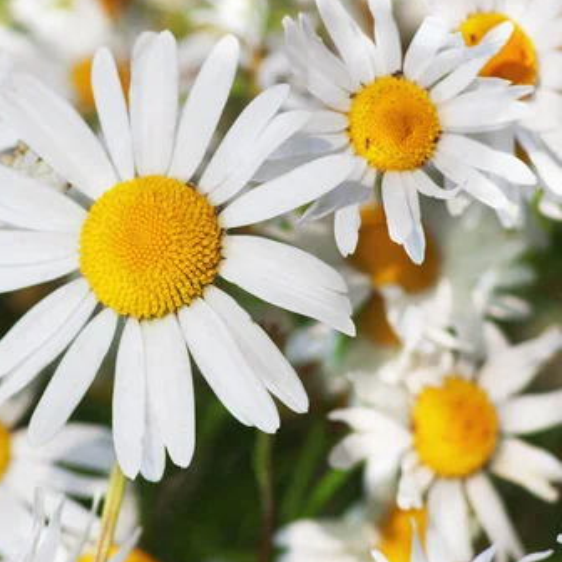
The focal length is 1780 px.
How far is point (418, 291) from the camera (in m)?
0.244
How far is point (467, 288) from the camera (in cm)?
24.4
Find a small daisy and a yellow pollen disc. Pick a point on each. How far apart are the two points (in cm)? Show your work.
Small daisy: pixel (146, 253), depth ≈ 19.4 cm
Yellow pollen disc: pixel (149, 246), depth ≈ 19.3 cm
Difference across the image ≈ 0.1 cm
Depth difference = 19.4 - 19.3 = 0.1 cm
Total distance = sqrt(difference across the image^2 + depth difference^2) = sqrt(0.1^2 + 0.1^2) = 0.1 cm
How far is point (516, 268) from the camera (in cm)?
24.5
